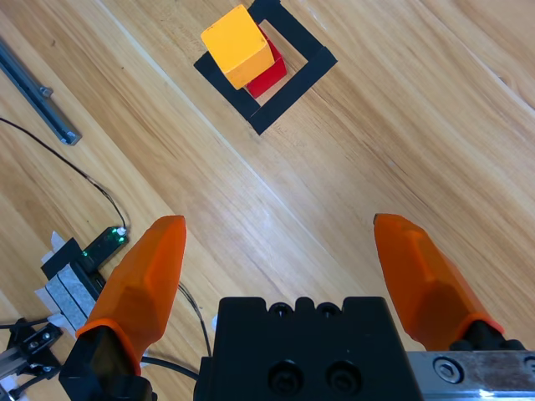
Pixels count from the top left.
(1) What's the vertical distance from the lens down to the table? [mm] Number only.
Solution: 321
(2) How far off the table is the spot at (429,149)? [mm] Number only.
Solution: 0
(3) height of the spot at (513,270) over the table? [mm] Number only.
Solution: 0
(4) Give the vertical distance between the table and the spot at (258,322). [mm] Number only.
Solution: 248
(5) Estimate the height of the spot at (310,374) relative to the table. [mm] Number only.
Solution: 257
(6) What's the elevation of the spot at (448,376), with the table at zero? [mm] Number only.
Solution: 244
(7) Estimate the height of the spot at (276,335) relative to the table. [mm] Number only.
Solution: 250
